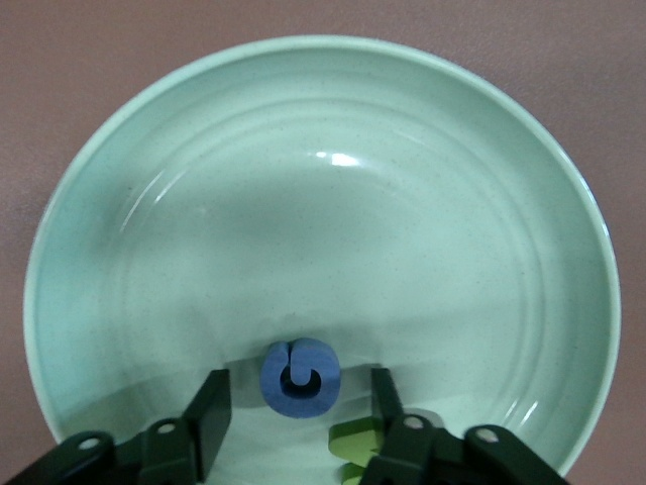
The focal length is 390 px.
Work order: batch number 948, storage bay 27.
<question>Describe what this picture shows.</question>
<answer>Two black gripper fingers reach over a pale green plate on a brown surface, with a curled blue piece between them and a yellow-green piece partly hidden by the right finger.</answer>
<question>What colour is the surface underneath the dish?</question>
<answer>Dull reddish brown</answer>
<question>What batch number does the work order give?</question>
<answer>The work order gives batch number 948.</answer>
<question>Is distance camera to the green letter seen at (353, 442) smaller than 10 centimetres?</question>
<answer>No.</answer>
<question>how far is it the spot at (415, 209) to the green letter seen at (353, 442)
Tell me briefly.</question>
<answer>About 9.6 centimetres.</answer>
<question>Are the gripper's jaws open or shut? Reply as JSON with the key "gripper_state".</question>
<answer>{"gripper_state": "open"}</answer>
